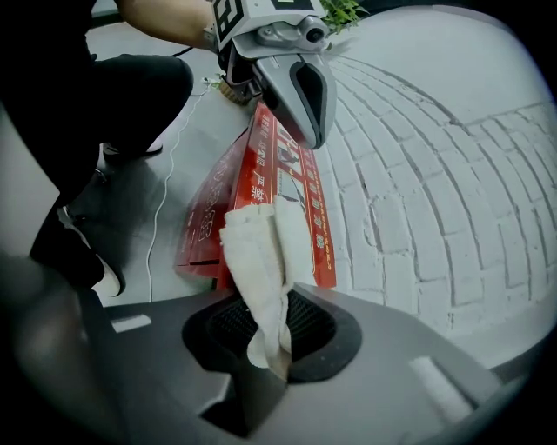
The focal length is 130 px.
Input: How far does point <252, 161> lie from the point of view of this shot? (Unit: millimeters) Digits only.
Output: 158
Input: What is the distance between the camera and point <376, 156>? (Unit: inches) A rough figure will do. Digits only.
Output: 10
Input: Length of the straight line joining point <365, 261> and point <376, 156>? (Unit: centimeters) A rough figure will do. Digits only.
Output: 25
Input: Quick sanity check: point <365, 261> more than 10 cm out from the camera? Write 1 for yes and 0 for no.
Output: 1
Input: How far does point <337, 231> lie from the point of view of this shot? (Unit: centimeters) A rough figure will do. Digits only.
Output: 29
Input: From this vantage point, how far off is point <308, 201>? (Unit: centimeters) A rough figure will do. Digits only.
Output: 22
